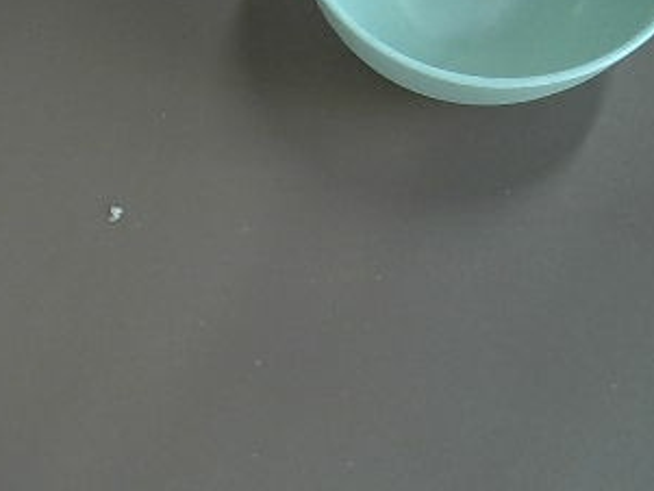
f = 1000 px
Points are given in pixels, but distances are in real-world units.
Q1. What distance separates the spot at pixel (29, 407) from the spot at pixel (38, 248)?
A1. 5.7 centimeters

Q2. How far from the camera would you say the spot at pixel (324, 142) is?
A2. 37.1 centimeters

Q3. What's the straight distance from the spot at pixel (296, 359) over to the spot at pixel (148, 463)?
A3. 6.2 centimeters

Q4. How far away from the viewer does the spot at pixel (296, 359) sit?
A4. 34.8 centimeters

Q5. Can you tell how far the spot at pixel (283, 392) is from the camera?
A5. 34.4 centimeters

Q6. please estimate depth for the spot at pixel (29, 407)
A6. 34.0 centimeters

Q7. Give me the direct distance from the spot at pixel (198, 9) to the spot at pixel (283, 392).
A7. 14.9 centimeters

